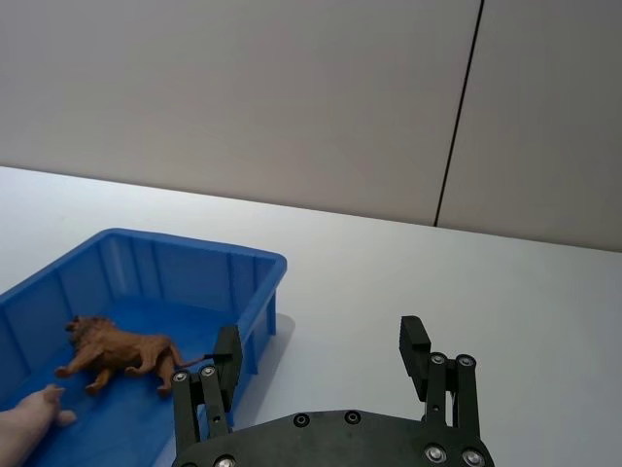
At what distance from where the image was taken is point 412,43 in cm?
45.1

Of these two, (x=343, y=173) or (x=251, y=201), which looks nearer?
(x=343, y=173)

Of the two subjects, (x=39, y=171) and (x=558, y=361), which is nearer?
(x=558, y=361)

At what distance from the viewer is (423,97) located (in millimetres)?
475

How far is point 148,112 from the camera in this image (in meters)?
0.576

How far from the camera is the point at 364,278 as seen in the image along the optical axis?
1.390ft

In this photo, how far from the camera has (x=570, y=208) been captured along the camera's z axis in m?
0.489

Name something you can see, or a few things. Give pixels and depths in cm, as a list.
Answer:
- blue box (195, 246): 33.4 cm
- brown lion doll (121, 353): 28.6 cm

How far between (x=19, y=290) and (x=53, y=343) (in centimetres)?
5.5

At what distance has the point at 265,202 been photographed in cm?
60.0

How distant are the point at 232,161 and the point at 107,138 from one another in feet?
0.711

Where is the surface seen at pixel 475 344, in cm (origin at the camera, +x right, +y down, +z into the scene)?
(14.8, 9.9, 34.0)

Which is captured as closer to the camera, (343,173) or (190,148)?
(343,173)

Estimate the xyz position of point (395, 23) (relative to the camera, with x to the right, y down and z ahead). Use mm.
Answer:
(101, -247, 447)

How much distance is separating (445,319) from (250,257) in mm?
196

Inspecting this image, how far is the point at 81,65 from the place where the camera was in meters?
0.565

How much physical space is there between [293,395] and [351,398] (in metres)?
0.043

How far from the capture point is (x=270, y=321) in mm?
329
